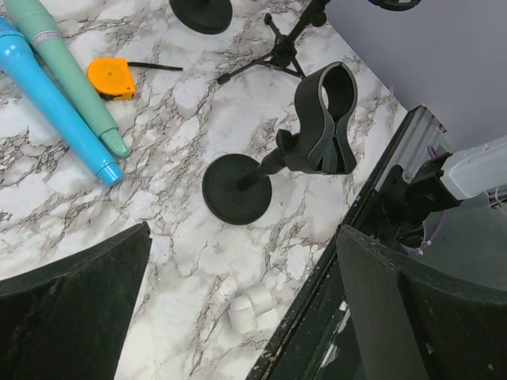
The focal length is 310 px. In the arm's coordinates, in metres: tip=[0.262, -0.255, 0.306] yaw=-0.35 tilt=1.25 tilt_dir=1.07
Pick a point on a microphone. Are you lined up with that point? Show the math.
Microphone: at (18, 62)
Spot straight below the gripper: (158, 276)
Gap right in the image ≈ -0.187 m
Gap up in the image ≈ 0.230 m
Image right, in the arm's axes = (cos(yaw), sin(yaw)) = (cos(-0.35), sin(-0.35)) = (0.939, -0.343)
Image up, in the arm's axes = (-sin(yaw), cos(yaw)) = (0.343, 0.939)
Move = gap right × image right + gap up × image up = -0.187 × (0.939, -0.343) + 0.230 × (0.343, 0.939) = (-0.097, 0.280) m
New position = tip + move = (0.262, -0.255) + (-0.097, 0.280) = (0.165, 0.025) m
Distance to move = √((-0.097)² + 0.280²) = 0.296 m
Lined up (within 0.02 m)? 0.296 ≥ 0.02, so no
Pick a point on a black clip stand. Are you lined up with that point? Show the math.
Black clip stand: at (280, 57)
Spot straight below the gripper: (158, 276)
Gap right in the image ≈ 0.153 m
Gap up in the image ≈ 0.352 m
Image right, in the arm's axes = (cos(yaw), sin(yaw)) = (cos(-0.35), sin(-0.35)) = (0.939, -0.343)
Image up, in the arm's axes = (-sin(yaw), cos(yaw)) = (0.343, 0.939)
Move = gap right × image right + gap up × image up = 0.153 × (0.939, -0.343) + 0.352 × (0.343, 0.939) = (0.264, 0.278) m
New position = tip + move = (0.262, -0.255) + (0.264, 0.278) = (0.526, 0.023) m
Distance to move = √(0.264² + 0.278²) = 0.383 m
Lined up (within 0.02 m)? 0.383 ≥ 0.02, so no
